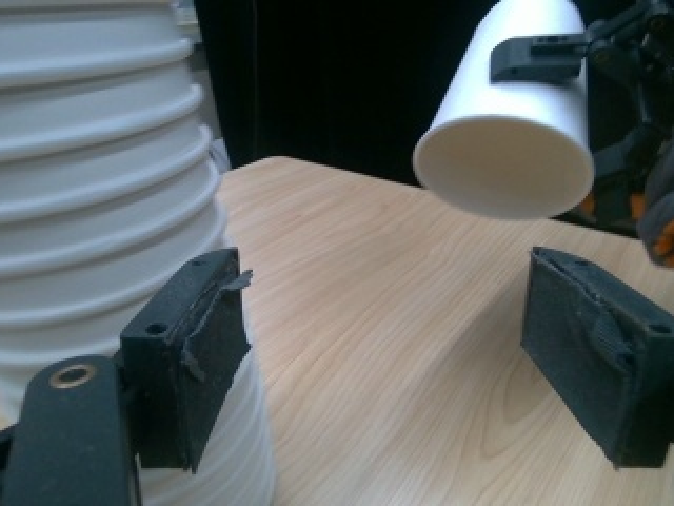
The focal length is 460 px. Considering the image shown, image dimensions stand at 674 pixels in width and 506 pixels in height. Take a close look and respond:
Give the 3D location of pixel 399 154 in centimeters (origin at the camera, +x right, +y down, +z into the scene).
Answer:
(16.9, -26.7, 124.7)

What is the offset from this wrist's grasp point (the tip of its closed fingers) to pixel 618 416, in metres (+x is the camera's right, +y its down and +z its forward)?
(0.035, 0.018, -0.042)

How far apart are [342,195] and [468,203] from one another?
29.0 centimetres

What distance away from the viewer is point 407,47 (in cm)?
109.3

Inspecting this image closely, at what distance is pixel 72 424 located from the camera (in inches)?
2.20

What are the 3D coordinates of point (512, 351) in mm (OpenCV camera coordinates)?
(115, 64, 298)

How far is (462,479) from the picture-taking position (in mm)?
222

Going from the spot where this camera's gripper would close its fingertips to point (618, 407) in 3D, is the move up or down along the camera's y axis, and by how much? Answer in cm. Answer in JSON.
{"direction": "down", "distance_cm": 1.7}

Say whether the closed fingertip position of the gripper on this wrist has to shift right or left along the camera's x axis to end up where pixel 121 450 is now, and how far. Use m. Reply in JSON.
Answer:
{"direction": "left", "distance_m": 0.035}

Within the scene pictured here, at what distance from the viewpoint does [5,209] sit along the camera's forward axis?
101mm

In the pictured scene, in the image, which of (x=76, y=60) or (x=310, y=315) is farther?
(x=310, y=315)

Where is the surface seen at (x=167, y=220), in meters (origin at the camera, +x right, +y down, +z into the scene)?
(-0.045, -0.009, 0.122)

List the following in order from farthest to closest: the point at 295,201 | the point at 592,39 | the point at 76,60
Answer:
1. the point at 295,201
2. the point at 592,39
3. the point at 76,60

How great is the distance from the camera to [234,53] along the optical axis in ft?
4.523

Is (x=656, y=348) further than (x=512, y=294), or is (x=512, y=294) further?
(x=512, y=294)

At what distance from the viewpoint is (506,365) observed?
0.941ft

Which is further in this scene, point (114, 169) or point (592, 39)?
point (592, 39)

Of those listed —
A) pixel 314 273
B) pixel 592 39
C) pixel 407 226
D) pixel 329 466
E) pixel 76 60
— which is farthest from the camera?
pixel 407 226

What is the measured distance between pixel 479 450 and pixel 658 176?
0.520 ft

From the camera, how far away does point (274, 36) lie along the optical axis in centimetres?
132.8

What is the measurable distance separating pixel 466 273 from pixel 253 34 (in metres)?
1.206

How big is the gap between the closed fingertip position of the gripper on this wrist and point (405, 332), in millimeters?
215

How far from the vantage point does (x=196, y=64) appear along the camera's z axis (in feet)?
5.311

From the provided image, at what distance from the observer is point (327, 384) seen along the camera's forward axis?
0.280 meters

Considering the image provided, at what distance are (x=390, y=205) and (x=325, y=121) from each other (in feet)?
3.166

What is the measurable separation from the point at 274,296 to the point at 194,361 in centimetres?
29.1

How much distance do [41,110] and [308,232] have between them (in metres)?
0.361
